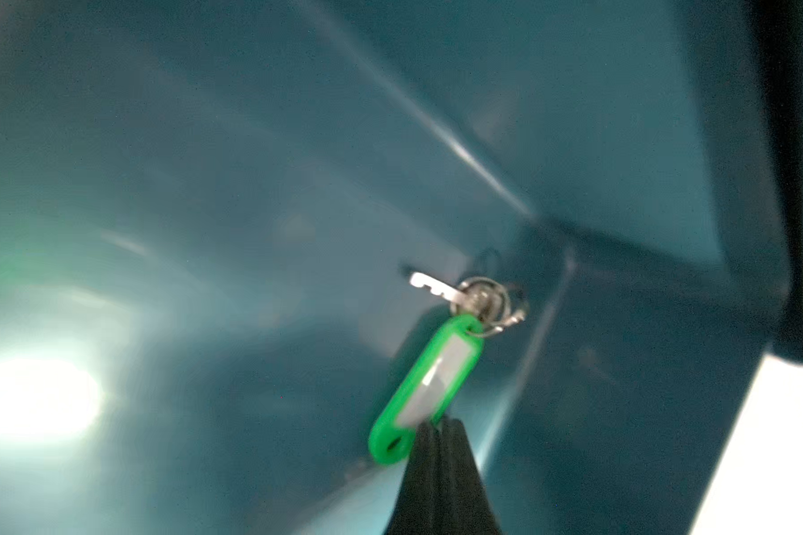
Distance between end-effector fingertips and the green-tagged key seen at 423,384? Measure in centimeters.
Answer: 1.6 cm.
